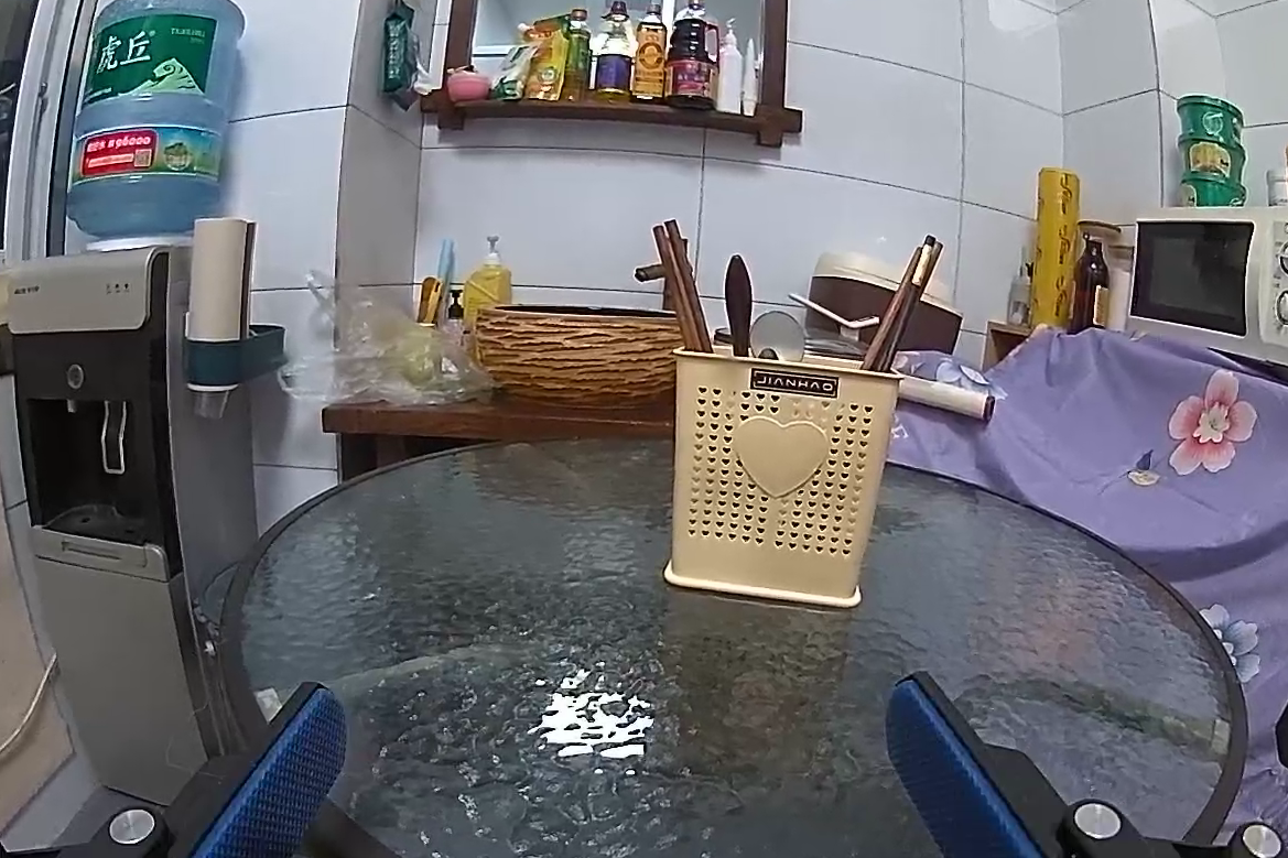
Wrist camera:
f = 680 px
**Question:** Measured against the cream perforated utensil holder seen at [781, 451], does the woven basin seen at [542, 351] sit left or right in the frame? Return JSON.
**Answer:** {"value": "left"}

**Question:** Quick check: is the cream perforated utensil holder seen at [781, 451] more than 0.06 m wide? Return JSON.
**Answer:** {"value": true}

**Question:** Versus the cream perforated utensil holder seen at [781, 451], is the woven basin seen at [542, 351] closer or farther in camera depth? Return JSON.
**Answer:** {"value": "farther"}

